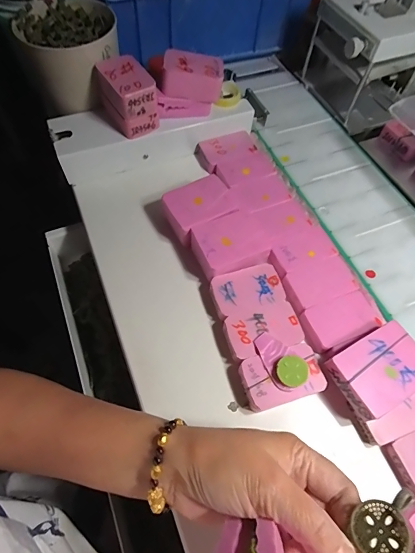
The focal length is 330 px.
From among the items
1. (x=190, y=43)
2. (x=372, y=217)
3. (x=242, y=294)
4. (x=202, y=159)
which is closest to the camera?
(x=242, y=294)

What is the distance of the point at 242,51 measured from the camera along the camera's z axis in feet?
1.878

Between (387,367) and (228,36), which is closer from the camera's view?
(387,367)

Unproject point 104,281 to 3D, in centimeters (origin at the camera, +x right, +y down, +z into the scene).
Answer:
(-11.6, 0.7, 37.2)

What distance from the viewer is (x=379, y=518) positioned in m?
0.181

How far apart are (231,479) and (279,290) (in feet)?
0.638

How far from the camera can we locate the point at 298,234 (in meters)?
0.379

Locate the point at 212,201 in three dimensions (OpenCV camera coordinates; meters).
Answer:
(0.005, -0.083, 0.375)

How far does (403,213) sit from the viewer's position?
0.416 metres

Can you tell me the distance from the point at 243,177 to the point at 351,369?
259 millimetres

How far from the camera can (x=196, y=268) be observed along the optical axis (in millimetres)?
372

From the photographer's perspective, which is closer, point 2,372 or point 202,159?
point 2,372

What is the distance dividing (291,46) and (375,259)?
42.5 cm

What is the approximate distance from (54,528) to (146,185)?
39.5cm

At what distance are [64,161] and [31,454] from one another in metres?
0.315

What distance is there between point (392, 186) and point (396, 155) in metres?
0.070

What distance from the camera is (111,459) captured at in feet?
0.721

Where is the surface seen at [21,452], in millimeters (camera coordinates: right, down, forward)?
(-142, 134, 244)

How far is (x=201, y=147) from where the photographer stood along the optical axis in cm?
45.0

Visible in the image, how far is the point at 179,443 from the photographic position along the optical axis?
212 millimetres

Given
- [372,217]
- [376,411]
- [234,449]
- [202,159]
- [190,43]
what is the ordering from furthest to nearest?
[190,43]
[202,159]
[372,217]
[376,411]
[234,449]

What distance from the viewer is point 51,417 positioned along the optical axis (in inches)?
9.70

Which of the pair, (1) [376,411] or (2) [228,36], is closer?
(1) [376,411]
